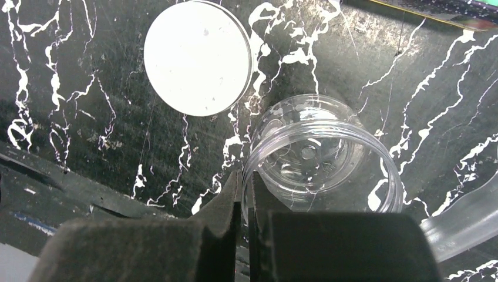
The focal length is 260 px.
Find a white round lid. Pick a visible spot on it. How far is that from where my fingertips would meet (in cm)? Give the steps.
Where the fingertips would meet: at (246, 176), depth ≈ 14.9 cm
White round lid: at (196, 48), depth ≈ 19.2 cm
Ahead = object depth - fingertip depth = 19.2 - 14.9 = 4.3 cm
Right of the fingertips ≈ -3.8 cm
Down from the fingertips ≈ -9.1 cm
Straight-line distance = sqrt(ahead^2 + right^2 + down^2) = sqrt(4.3^2 + (-3.8)^2 + (-9.1)^2) = 10.8 cm
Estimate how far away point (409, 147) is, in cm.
19.7
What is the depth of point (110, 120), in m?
0.234
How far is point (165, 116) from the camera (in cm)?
22.3
